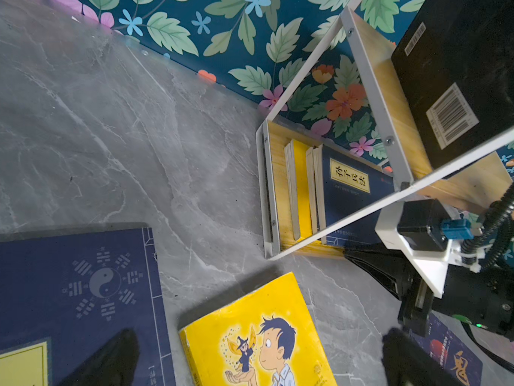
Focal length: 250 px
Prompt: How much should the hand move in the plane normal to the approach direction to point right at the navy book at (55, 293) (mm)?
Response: It's 164 mm left and 66 mm down in the gripper's frame.

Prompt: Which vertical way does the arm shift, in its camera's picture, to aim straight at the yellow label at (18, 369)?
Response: Down, in its own frame.

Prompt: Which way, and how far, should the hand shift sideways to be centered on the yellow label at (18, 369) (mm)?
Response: Close to 167 mm left.

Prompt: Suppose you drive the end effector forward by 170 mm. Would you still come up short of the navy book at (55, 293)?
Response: no

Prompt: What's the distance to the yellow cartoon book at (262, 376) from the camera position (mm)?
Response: Approximately 261 mm.

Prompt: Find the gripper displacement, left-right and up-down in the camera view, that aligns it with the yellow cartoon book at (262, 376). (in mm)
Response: Jog 3 mm right and 183 mm down.

